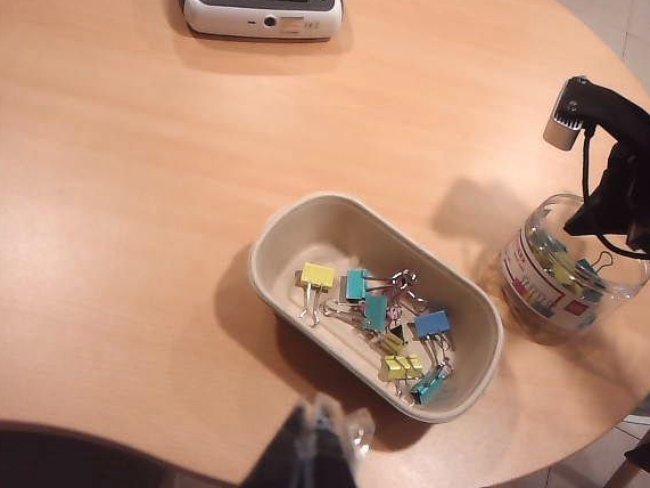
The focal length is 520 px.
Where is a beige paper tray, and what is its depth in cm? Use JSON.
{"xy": [328, 228], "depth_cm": 42.1}
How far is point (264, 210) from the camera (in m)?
0.444
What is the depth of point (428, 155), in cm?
52.4
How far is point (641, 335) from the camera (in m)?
0.452
